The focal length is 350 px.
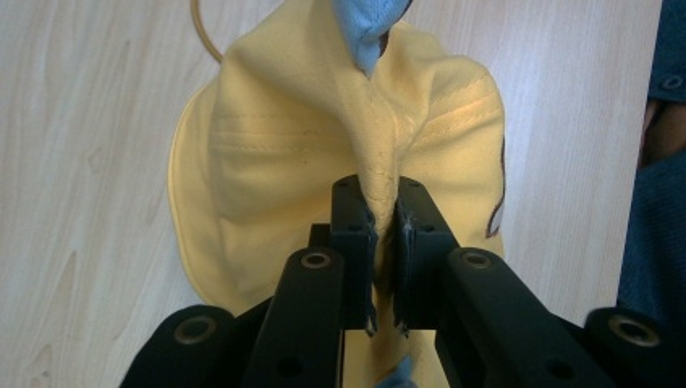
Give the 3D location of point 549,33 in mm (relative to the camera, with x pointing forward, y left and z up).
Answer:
(270, -160, 125)

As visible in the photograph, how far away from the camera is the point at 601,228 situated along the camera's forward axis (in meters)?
0.255

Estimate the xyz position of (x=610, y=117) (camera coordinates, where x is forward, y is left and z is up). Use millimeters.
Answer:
(261, -201, 58)

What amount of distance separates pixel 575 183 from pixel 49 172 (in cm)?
41.4

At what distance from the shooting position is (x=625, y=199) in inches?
10.07

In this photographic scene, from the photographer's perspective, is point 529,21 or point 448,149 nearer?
point 448,149

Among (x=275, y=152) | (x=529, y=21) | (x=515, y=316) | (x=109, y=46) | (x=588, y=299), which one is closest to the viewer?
(x=515, y=316)

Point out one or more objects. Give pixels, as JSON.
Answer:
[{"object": "cap", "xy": [267, 162]}]

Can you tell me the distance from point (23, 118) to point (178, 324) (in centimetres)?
34.6

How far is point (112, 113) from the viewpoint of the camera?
28.8 centimetres

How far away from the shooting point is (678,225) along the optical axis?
255 mm

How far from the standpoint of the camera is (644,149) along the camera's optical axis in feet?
0.949

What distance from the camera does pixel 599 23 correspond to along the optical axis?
26.9cm

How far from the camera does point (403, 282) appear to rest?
0.082 metres

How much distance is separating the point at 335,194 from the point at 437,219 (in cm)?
2.8

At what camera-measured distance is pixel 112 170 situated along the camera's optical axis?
0.929ft

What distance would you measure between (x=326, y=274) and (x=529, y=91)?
26.3 cm

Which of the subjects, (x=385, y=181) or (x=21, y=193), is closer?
(x=385, y=181)
